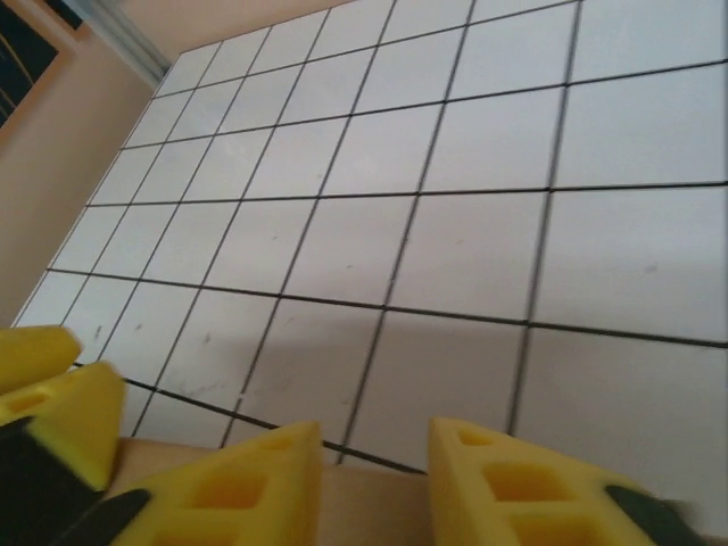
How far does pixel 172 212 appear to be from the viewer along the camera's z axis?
51.4 cm

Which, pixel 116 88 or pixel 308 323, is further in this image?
pixel 116 88

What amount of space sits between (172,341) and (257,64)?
1.264 ft

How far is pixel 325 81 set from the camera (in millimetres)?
497

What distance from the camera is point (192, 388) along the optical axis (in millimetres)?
372

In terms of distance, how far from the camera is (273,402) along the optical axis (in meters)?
0.330

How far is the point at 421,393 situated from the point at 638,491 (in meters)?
0.226

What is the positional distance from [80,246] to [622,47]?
62.5 cm

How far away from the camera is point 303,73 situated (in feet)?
1.728

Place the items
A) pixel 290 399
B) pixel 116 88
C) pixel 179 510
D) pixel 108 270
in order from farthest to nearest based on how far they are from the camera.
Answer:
1. pixel 116 88
2. pixel 108 270
3. pixel 290 399
4. pixel 179 510

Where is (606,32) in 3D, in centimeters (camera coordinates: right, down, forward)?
(19.2, -19.4, 35.1)

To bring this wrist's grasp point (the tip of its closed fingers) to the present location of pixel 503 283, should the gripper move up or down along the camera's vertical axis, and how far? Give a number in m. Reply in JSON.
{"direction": "up", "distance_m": 0.030}

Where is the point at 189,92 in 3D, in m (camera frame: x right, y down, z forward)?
(-0.250, -0.266, 0.641)

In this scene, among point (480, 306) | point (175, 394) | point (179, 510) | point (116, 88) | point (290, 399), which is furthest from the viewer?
point (116, 88)

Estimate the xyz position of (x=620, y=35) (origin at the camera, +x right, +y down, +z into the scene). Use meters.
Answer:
(0.199, -0.187, 0.344)

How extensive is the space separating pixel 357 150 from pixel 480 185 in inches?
5.25

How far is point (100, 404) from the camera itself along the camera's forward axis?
0.490ft

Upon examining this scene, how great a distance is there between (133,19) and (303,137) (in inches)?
17.98

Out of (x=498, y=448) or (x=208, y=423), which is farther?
(x=208, y=423)

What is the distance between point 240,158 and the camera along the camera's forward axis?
0.500m

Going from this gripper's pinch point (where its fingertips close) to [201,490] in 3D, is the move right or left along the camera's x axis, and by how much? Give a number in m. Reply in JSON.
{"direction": "left", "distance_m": 0.027}

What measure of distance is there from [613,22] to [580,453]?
330 millimetres

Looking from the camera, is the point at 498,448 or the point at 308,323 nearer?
the point at 498,448

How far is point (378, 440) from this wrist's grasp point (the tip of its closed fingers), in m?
0.200

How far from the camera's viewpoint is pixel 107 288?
49.9 cm

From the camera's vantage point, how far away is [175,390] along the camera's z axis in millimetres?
379

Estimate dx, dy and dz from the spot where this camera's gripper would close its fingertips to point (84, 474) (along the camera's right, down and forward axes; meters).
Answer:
(-0.088, 0.027, 0.044)
